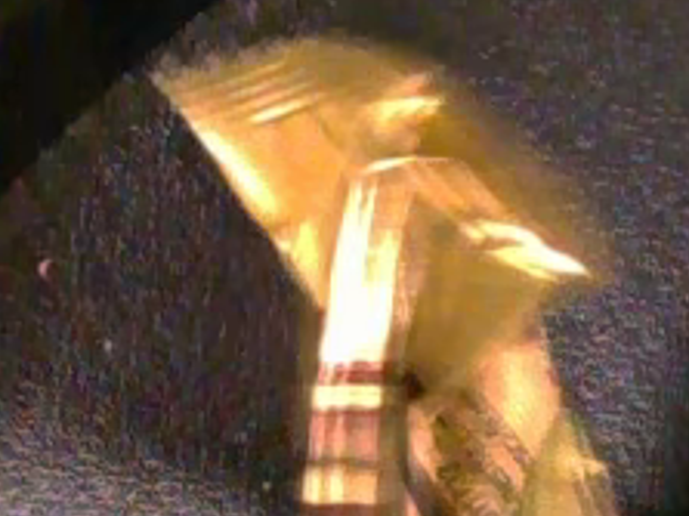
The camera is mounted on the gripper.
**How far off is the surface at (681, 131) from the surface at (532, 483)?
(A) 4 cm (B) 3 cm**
A

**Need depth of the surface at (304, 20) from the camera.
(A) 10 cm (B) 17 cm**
A

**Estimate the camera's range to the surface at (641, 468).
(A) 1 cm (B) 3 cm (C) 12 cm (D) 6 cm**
C

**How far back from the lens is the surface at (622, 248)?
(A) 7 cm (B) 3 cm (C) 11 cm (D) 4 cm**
C

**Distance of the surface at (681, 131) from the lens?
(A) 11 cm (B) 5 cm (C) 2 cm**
A

